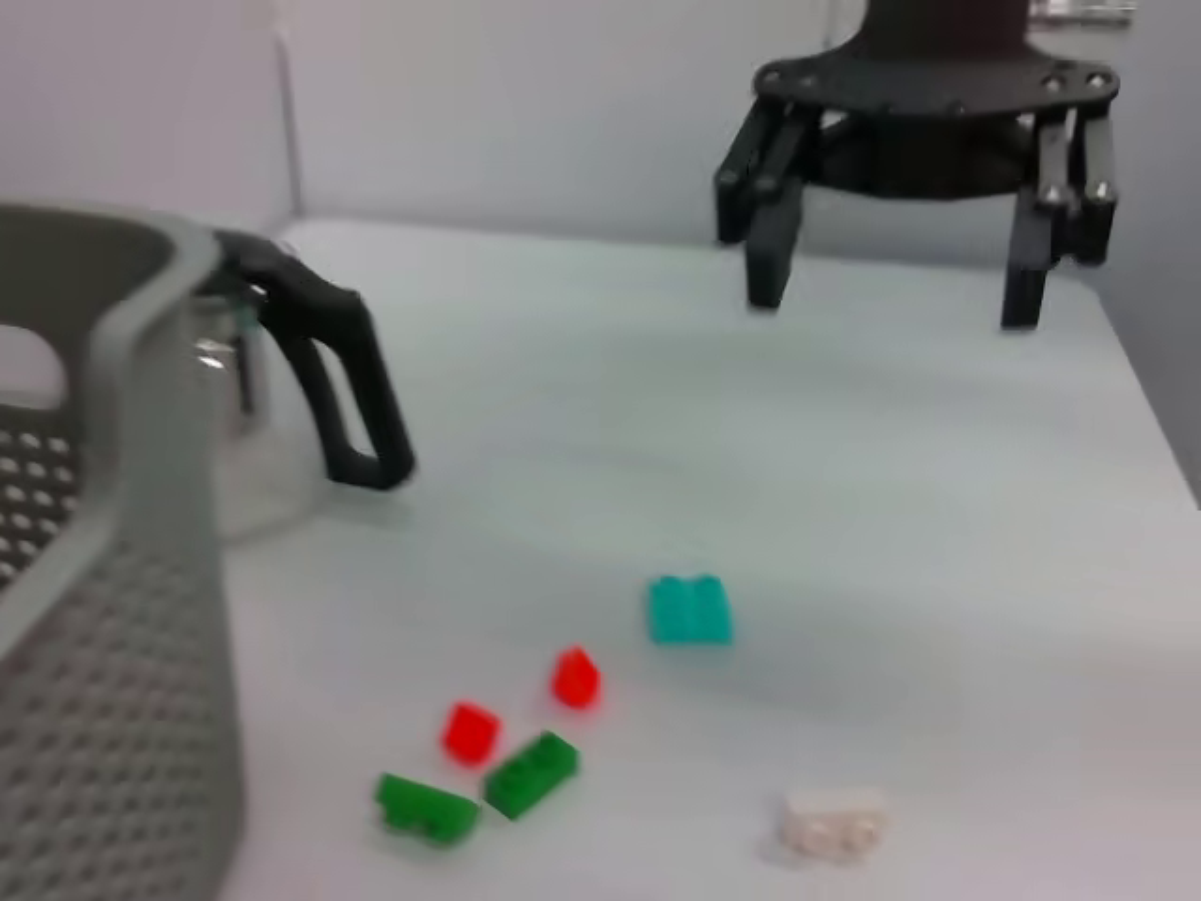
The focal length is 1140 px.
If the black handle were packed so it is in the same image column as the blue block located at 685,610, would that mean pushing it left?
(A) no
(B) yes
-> (A)
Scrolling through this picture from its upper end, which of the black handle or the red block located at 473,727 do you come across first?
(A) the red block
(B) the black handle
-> (B)
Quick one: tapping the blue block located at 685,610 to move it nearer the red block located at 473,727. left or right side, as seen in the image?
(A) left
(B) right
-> (B)
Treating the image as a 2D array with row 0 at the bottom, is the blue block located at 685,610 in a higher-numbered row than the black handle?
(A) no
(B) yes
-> (A)
